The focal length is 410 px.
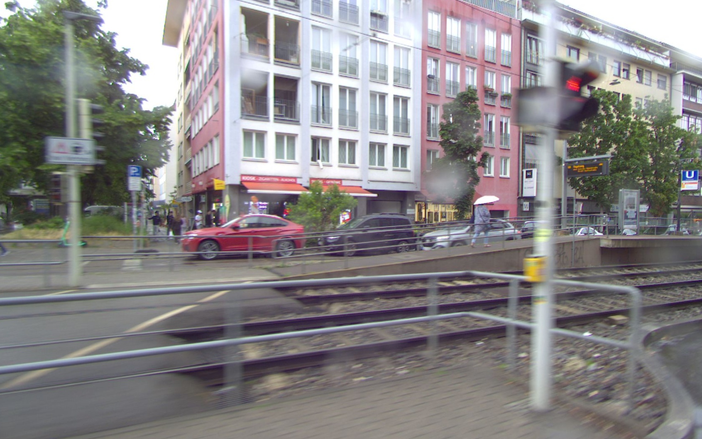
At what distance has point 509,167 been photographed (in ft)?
100

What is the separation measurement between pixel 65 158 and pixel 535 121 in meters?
8.74

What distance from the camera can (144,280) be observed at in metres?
8.75

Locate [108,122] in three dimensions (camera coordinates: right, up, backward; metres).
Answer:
(-11.81, 4.52, -20.29)

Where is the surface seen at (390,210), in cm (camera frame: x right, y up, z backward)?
(266, 55, -2755)

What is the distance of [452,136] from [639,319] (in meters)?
18.4

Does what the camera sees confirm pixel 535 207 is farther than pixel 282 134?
No

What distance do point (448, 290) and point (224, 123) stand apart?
16.0 metres

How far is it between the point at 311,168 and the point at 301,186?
2.27 meters

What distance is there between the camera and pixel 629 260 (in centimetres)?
1719

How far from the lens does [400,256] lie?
12152 mm

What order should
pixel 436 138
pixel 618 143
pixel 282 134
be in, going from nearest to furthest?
pixel 282 134 → pixel 436 138 → pixel 618 143

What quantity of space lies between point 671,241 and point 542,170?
19317mm

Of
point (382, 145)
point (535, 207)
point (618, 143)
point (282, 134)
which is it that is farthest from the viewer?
point (618, 143)

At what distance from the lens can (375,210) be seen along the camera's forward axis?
91.8 ft

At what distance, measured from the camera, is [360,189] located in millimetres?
22533

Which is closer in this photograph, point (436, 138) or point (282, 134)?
point (282, 134)

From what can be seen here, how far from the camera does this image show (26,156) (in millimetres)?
23000

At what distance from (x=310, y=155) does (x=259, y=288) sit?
1605 cm

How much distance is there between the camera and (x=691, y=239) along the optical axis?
18780 millimetres

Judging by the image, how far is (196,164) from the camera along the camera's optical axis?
3106 centimetres

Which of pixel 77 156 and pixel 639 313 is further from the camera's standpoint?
pixel 77 156

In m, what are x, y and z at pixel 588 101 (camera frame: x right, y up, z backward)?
(1.88, 0.89, -3.17)
